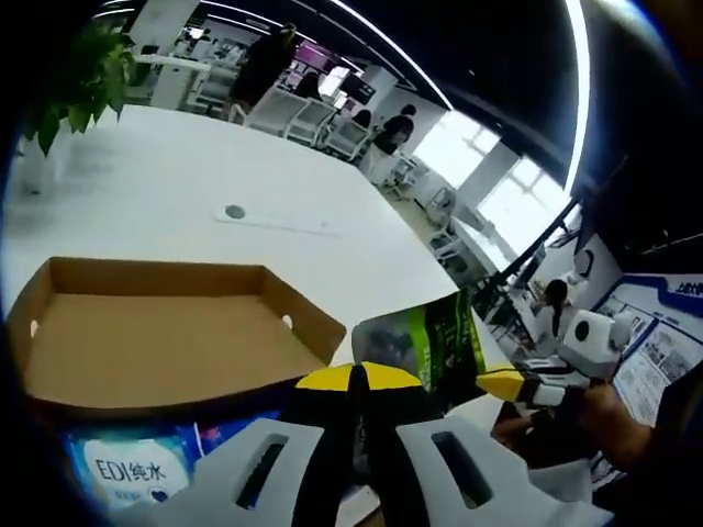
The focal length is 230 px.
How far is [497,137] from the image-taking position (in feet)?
13.401

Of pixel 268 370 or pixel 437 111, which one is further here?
pixel 437 111

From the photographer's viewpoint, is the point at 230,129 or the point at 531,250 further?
the point at 531,250

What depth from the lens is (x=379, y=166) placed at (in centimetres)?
374.4

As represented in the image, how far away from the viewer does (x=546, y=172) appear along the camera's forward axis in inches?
135.21

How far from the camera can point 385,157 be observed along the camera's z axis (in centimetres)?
362.0

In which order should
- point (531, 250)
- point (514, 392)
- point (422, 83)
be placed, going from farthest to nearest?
point (422, 83)
point (531, 250)
point (514, 392)

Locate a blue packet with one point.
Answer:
(132,470)

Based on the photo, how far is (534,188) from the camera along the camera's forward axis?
3.648 metres

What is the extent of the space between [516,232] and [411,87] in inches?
188.01

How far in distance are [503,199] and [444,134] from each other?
218.8 cm

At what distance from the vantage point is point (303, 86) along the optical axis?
6.910ft

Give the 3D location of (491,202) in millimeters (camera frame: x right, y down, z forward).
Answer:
(2810, -1252, 4281)

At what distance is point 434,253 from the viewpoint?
2.260m

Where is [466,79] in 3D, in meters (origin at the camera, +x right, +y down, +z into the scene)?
(2.094, -3.573, 3.157)

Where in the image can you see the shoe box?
[165,340]

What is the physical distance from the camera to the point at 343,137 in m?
2.950

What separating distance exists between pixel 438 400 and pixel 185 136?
2.562 ft

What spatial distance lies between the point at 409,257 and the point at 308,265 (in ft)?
1.238
